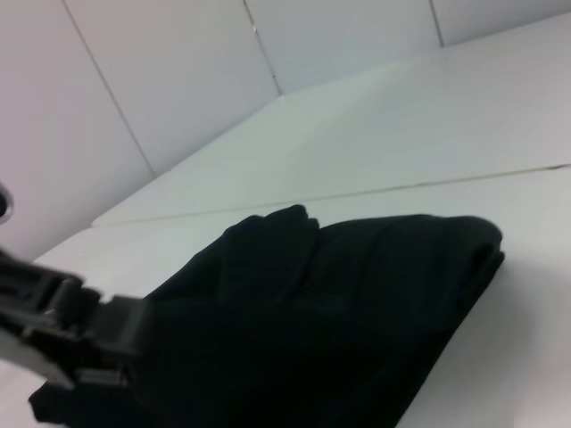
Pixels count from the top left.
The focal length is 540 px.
How far into the scene is point (147,126), counting from the camera? A rough figure will do.

approx. 1021 mm

How far into the scene is point (124,91), counting from the camera? A rough figure will do.

approx. 989 mm

How far into the scene is point (112,56), counting from the camera? A rough figure will do.

approx. 974 mm

How far into the scene is point (485,334), counting from the camera? A rough figure will do.

approx. 288 mm

